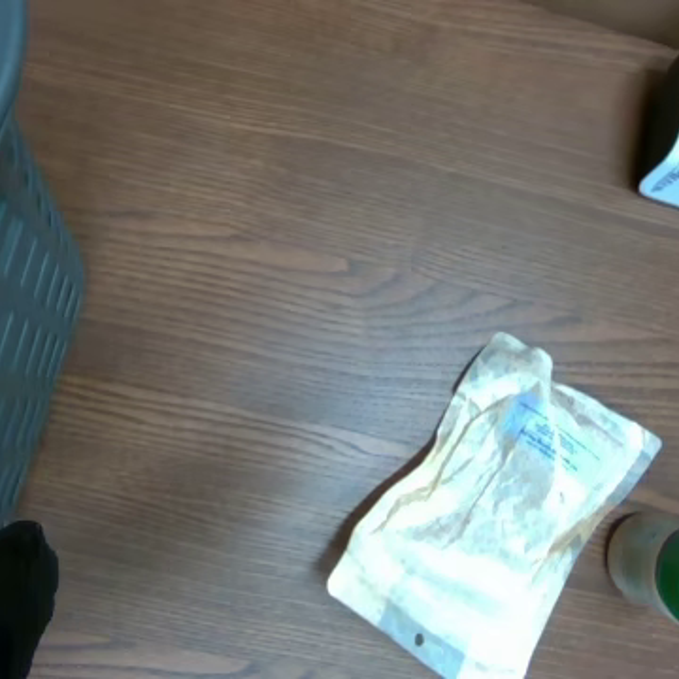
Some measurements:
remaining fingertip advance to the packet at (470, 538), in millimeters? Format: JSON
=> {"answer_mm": 243}
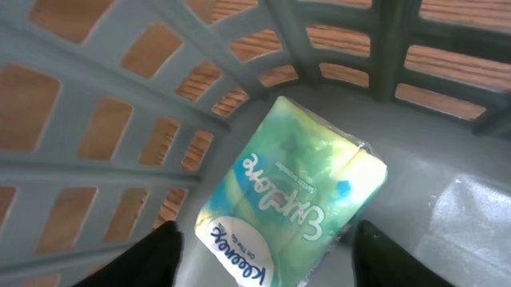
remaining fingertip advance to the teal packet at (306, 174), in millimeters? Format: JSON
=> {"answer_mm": 15}
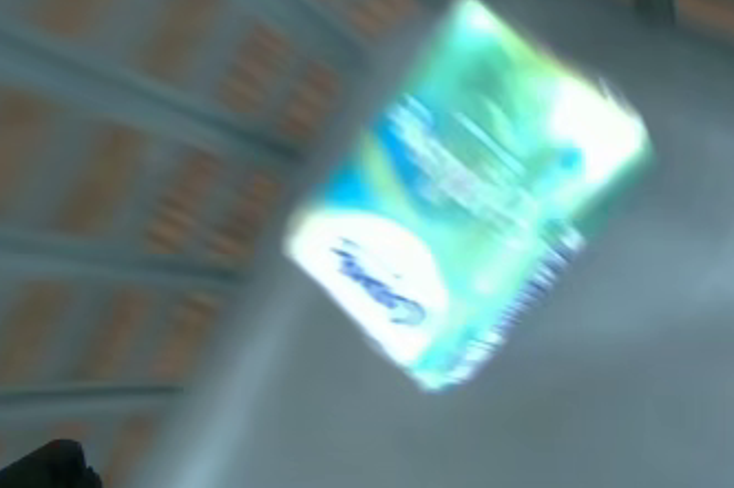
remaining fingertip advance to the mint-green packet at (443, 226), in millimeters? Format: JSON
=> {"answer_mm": 80}
